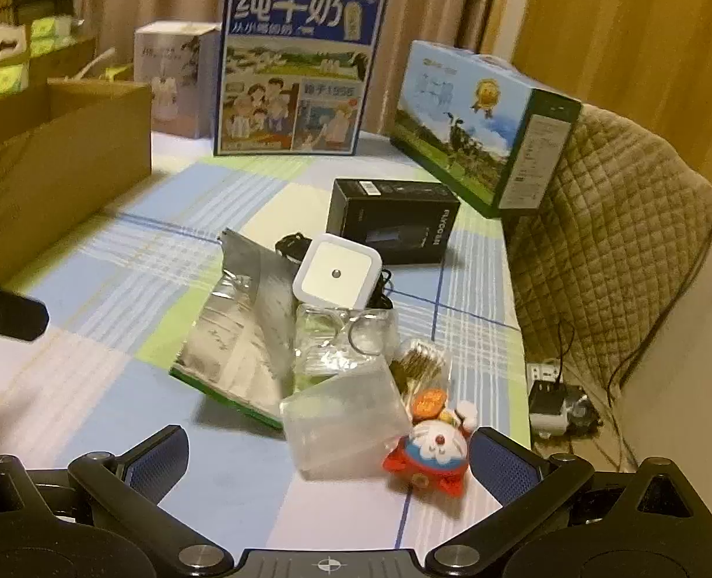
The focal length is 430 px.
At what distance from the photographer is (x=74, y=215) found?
408 millimetres

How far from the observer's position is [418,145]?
0.703m

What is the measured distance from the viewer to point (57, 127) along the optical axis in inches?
13.10

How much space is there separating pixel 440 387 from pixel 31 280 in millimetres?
390

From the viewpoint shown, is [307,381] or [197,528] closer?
[197,528]

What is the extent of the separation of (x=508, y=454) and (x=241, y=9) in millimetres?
589

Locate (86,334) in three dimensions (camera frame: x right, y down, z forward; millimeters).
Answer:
(-220, 33, 305)

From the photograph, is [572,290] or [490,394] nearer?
[490,394]

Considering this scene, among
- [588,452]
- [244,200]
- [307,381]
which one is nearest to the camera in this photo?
[307,381]

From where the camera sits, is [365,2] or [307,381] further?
[365,2]

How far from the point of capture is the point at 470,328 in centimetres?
40.8

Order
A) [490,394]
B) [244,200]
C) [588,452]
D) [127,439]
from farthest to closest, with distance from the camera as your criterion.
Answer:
[588,452] → [244,200] → [490,394] → [127,439]

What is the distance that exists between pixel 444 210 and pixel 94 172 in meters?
0.389

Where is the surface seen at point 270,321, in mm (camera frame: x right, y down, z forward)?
(-62, 23, 310)

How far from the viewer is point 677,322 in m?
0.729

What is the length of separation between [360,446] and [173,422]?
128 mm

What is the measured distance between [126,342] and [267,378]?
12.7 cm

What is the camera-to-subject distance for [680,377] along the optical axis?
2.208 feet

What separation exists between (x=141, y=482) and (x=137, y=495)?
2.0cm

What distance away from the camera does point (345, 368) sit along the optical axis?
297 mm

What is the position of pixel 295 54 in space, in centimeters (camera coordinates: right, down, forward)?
(-8.0, -33.1, 54.4)

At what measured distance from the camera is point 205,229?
45.4 centimetres

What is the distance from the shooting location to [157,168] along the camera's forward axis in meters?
0.551
